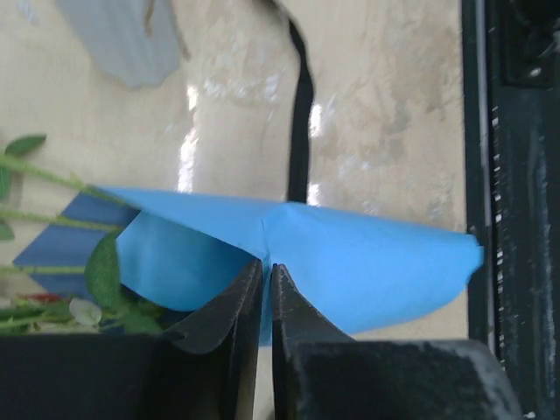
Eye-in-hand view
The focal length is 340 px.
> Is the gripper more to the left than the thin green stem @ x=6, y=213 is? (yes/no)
No.
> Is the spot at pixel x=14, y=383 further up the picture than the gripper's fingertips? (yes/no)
No.
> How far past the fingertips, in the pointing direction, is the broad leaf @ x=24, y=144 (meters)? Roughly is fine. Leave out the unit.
0.16
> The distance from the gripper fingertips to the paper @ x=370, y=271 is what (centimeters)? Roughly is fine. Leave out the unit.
13
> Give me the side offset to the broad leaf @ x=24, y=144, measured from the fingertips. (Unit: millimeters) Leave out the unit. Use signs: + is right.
-217
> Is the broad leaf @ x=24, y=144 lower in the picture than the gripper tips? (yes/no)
No.
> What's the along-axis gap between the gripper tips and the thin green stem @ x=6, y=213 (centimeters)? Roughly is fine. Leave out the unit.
11
